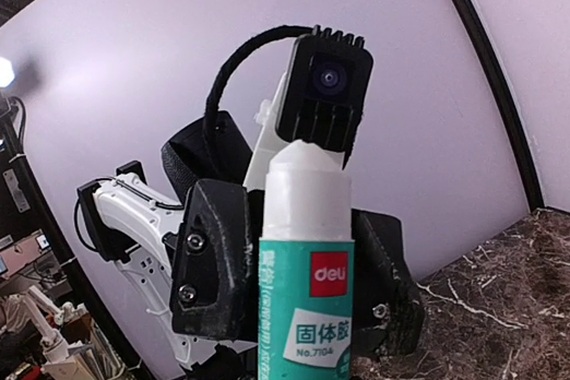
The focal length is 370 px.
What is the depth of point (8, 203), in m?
0.722
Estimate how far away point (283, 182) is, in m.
0.088
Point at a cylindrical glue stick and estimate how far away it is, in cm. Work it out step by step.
Location: (306, 245)
Endpoints: (259, 302), (351, 303)
Apparent size = √((351 − 259)² + (303 − 302)²) = 92 px
Real size ≈ 2.1 cm
Depth = focal length × real size ÷ apparent size = 370 × 2.1 ÷ 92 = 8.4 cm
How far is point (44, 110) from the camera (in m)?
0.645
